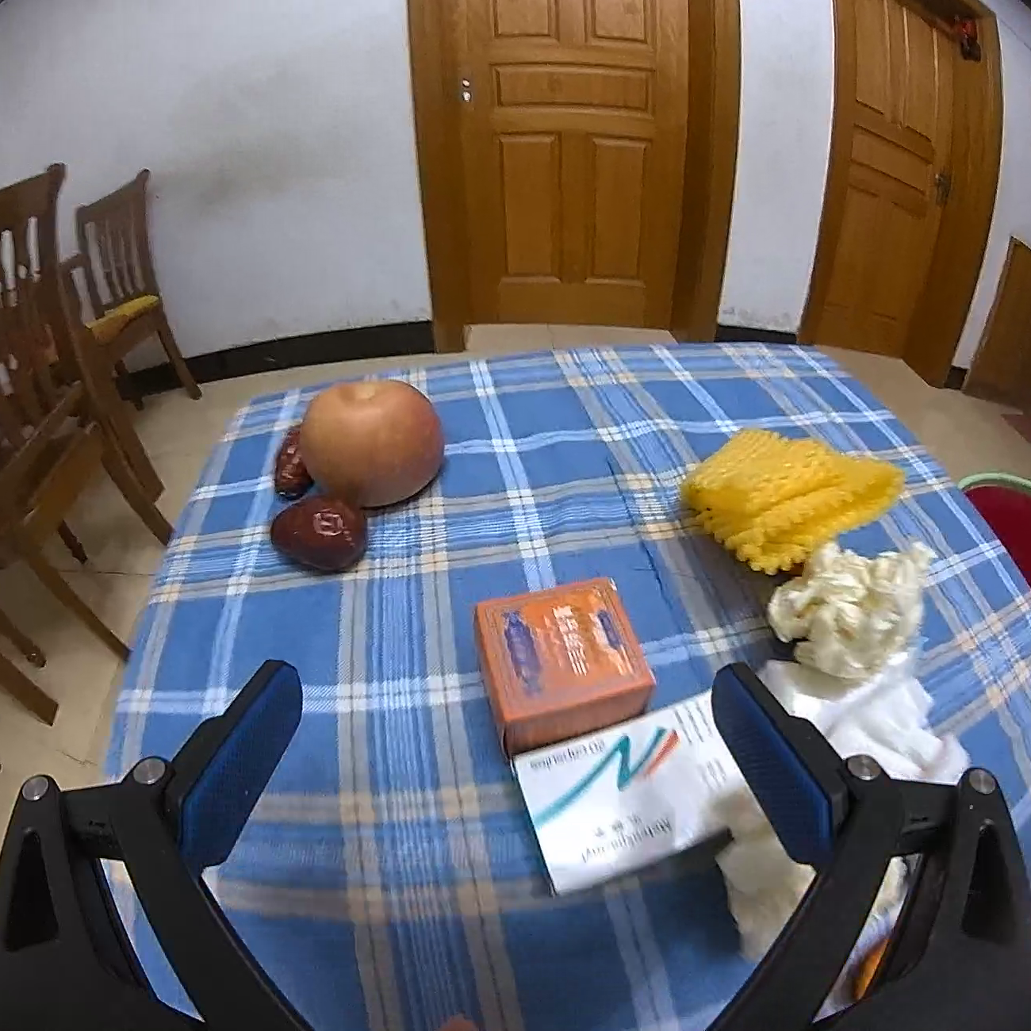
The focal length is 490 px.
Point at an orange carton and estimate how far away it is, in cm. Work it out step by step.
Pixel: (562, 660)
Endpoints: (485, 682), (635, 637)
Span in pixels = sqrt((635 - 485)^2 + (682 - 637)^2) = 157 px
Real span: about 4.9 cm
Distance from the camera = focal length * real span / span in pixels = 490 * 4.9 / 157 = 15.3 cm
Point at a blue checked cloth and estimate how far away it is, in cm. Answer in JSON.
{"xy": [381, 882], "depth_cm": 13.0}
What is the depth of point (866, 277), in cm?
149.0
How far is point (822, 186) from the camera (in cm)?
108.9
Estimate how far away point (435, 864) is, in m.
0.136
